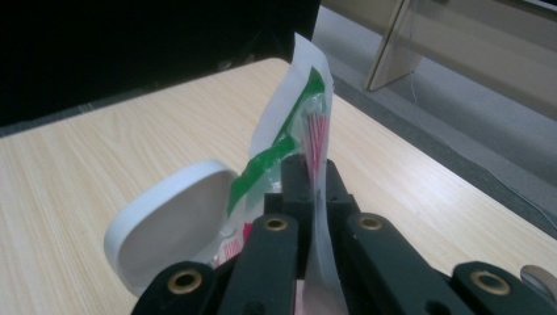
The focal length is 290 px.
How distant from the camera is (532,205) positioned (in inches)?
52.00

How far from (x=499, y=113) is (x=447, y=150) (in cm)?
66.5

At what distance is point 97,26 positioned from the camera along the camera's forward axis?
743 mm

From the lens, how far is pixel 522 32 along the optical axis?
115.5cm

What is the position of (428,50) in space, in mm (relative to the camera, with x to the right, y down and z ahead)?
(772, -547, 1451)

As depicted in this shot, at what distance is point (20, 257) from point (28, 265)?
13 millimetres

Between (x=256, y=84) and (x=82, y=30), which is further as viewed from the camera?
(x=82, y=30)

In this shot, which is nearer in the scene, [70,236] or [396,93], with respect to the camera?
[70,236]

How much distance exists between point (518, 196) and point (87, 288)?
1713 mm

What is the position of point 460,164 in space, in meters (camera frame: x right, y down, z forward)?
(0.933, 0.037, 1.451)

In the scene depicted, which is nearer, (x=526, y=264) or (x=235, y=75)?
(x=526, y=264)

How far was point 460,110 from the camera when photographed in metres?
1.792

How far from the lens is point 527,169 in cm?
148.6

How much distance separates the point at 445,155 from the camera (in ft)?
4.869

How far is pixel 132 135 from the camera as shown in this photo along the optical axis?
0.389m

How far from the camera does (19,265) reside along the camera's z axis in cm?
26.2

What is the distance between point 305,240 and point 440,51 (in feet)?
5.415

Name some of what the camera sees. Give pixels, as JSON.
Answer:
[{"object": "packet", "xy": [309, 99]}]
